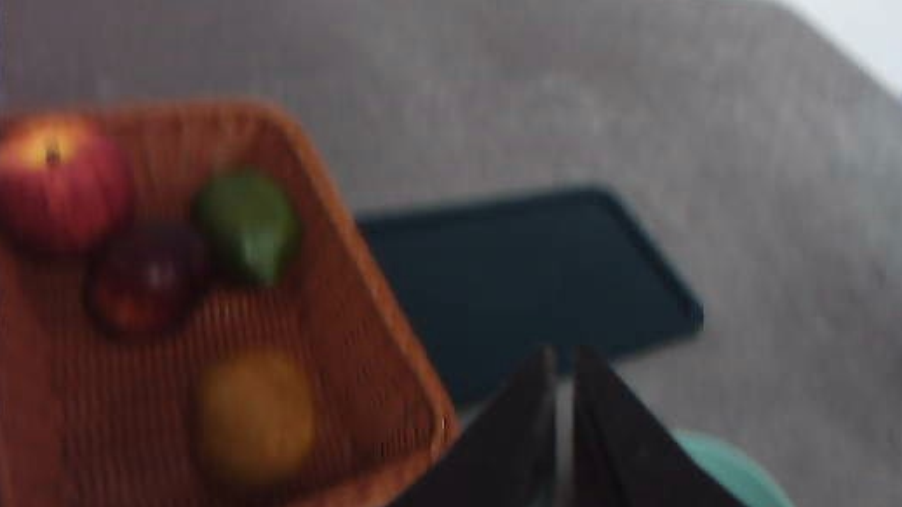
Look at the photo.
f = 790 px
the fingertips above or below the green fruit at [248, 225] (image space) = Below.
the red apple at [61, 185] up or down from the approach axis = Down.
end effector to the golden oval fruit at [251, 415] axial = 0.204 meters.
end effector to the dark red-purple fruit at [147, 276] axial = 0.254 meters.
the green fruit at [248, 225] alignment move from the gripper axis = Left by 0.181 meters, down by 0.112 meters.
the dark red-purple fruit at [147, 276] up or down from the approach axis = Down.
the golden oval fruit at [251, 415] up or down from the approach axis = Down.
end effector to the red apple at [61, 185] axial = 0.275 meters.
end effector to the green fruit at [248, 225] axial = 0.307 meters.
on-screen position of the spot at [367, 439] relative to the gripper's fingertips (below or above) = Below.
